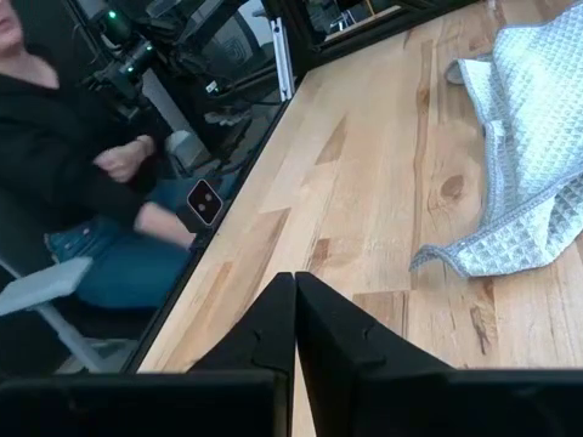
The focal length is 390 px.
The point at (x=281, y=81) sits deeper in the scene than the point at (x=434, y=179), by 350 millimeters.
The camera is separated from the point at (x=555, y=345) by 199 millimeters.
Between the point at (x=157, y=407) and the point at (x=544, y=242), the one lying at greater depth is the point at (x=544, y=242).
